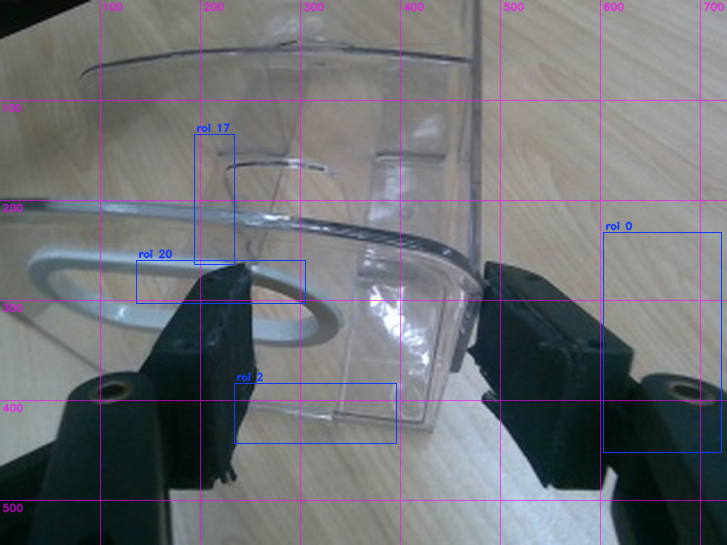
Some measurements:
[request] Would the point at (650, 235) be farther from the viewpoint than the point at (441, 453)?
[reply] Yes
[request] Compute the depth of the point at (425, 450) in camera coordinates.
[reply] Roughly 21 centimeters
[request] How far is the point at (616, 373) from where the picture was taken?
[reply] Roughly 7 centimeters
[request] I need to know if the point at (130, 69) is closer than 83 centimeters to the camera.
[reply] Yes
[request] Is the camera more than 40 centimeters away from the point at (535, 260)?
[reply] No
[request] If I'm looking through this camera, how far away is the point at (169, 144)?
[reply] Roughly 32 centimeters
